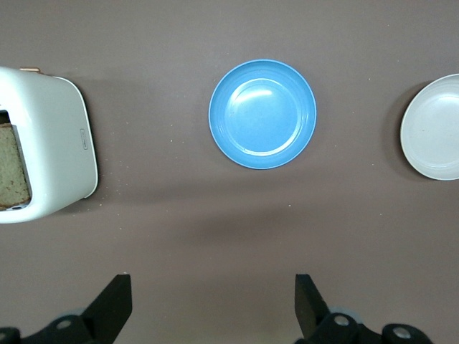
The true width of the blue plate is 198 mm.
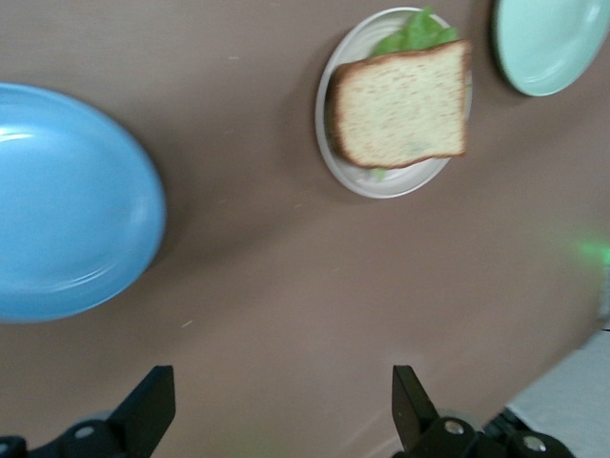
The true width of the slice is 160 mm.
